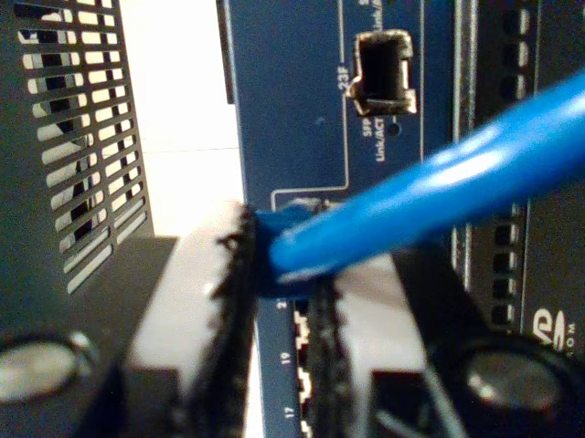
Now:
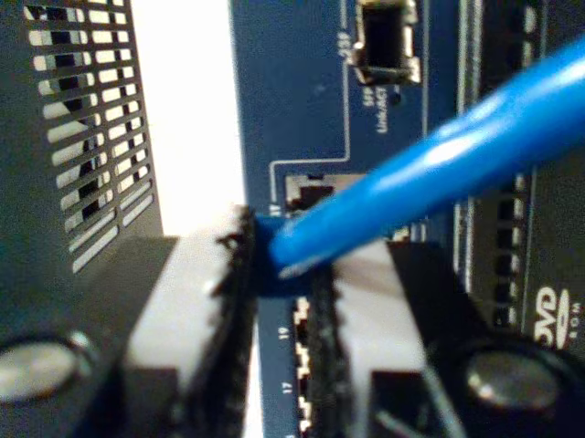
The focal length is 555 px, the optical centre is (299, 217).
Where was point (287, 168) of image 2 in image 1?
[288, 197]
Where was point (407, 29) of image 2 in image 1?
[403, 63]
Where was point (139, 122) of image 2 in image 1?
[131, 141]
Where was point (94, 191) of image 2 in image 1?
[87, 212]
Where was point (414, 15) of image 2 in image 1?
[410, 49]
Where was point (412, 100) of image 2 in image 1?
[409, 130]
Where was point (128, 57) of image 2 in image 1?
[120, 76]
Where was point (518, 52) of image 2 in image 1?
[512, 85]
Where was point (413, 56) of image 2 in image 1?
[410, 88]
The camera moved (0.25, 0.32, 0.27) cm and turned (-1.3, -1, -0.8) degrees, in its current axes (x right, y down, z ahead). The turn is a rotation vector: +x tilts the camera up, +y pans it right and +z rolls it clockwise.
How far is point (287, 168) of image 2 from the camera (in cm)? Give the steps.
Same point in image 1: (288, 197)
Lens distortion: small
Without the rotation = (288, 197) rotated by (1.3, 1, 0.8) degrees = (298, 184)
Parallax in y = 184 - 168 = 16 px
Pixels from centre = 184 - 217 = -33 px
Depth = (focal length × move down - pixels from centre × move ahead) / parallax = (555 × 0.32 - (-33) × 0.27) / 16 = (177.6 - (-8.91)) / 16 = 186.51 / 16 = 11.7 cm
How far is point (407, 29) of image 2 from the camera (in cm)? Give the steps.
Same point in image 1: (403, 63)
Lens distortion: small
Without the rotation = (403, 63) rotated by (1.3, 1, 0.8) degrees = (416, 50)
Parallax in y = 50 - 29 = 21 px
Pixels from centre = 50 - 217 = -167 px
Depth = (focal length × move down - pixels from centre × move ahead) / parallax = (555 × 0.32 - (-167) × 0.27) / 21 = (177.6 - (-45.09)) / 21 = 222.69 / 21 = 10.6 cm
